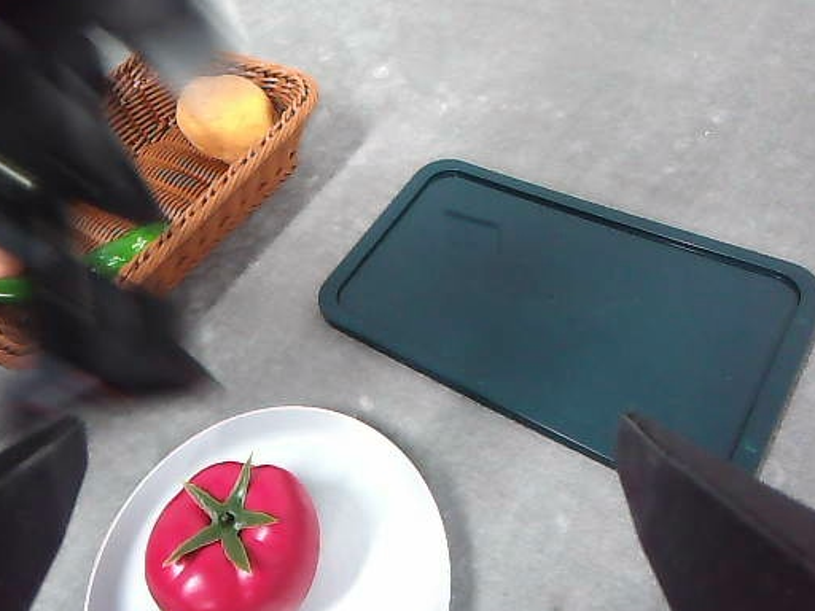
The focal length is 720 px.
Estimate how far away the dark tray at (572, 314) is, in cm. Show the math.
Actual size ≈ 26.7 cm
Edges: (347, 255), (789, 391)
Size in pixels = √((789 − 347)² + (391 − 255)²) = 462 px
Distance = focal length × actual size / size in pixels = 720 × 26.7 / 462 = 41.6 cm
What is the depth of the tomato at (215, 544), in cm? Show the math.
Actual size ≈ 7.9 cm
Edges: (154, 524), (313, 576)
Size in pixels = √((313 − 154)² + (576 − 524)²) = 167 px
Distance = focal length × actual size / size in pixels = 720 × 7.9 / 167 = 34.1 cm
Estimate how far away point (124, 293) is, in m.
0.303
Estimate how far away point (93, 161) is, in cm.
25.6
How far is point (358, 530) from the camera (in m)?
0.374
